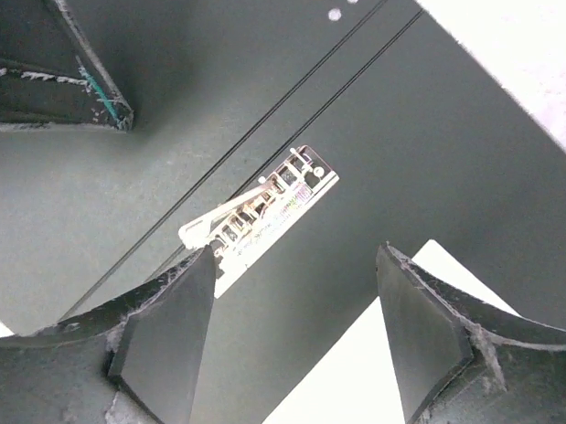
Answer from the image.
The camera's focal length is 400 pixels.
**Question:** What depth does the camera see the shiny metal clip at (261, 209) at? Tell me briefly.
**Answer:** Around 22.9 cm.

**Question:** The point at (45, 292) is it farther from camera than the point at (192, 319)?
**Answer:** yes

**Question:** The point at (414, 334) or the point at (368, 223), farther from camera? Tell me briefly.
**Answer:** The point at (368, 223), I'd say.

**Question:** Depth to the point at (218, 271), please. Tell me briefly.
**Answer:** Somewhere near 23.2 cm.

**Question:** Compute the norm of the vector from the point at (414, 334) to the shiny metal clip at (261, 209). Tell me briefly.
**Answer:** Around 14.0 cm, point to point.

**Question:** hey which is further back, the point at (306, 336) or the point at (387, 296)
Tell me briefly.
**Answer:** The farther one is the point at (306, 336).

